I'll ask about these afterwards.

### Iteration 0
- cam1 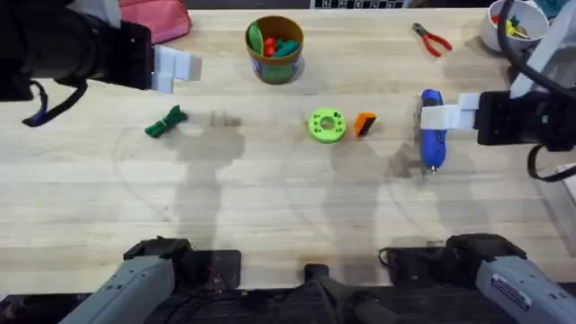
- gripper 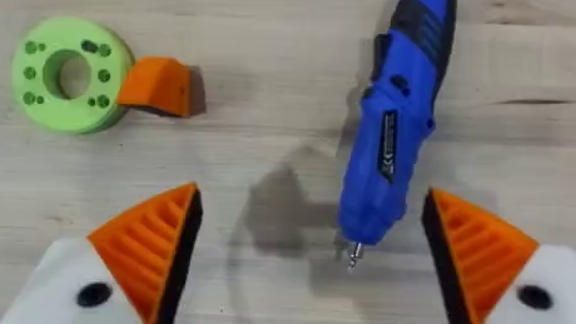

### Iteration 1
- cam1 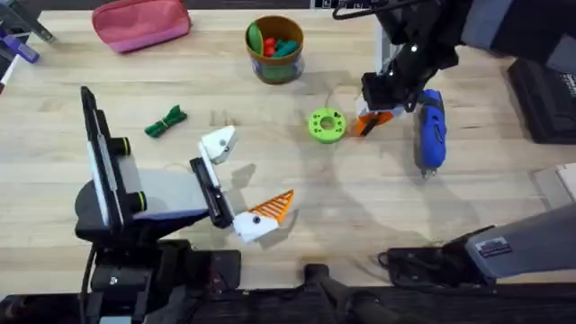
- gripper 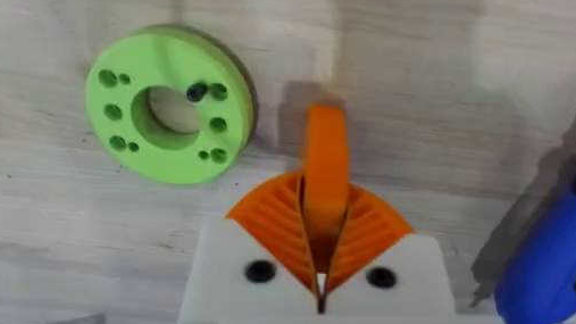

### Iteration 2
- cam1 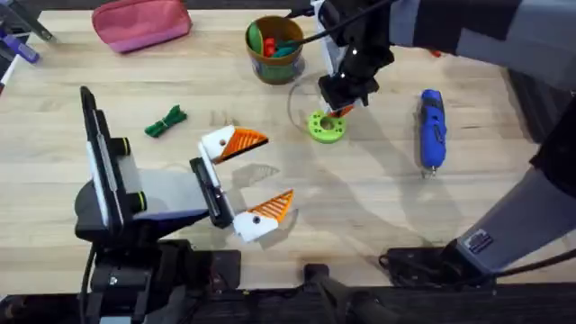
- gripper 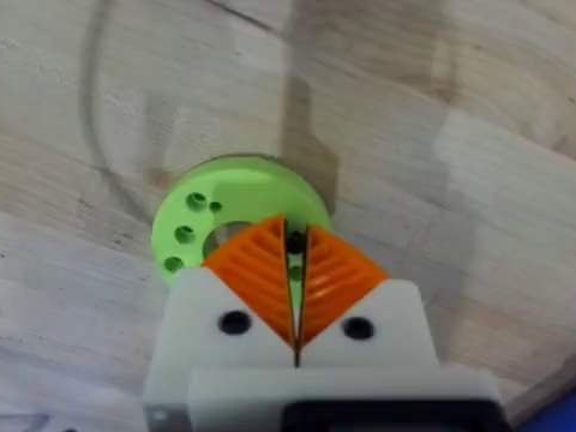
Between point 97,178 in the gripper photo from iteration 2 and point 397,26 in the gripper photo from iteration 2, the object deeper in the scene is point 97,178 in the gripper photo from iteration 2.
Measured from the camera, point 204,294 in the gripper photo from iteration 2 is 0.148 meters away.
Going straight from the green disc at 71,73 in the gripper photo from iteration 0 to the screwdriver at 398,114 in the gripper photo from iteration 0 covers 0.257 meters.
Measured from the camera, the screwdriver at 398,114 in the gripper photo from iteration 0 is 0.313 meters away.
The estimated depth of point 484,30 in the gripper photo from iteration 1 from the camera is 0.204 meters.
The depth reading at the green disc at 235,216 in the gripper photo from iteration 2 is 0.201 meters.
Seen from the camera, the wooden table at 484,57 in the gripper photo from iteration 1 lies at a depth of 0.211 meters.
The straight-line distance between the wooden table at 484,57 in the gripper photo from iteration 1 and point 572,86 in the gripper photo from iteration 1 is 0.051 meters.
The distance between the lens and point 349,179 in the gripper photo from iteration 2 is 0.214 meters.
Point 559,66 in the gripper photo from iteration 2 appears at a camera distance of 0.187 meters.
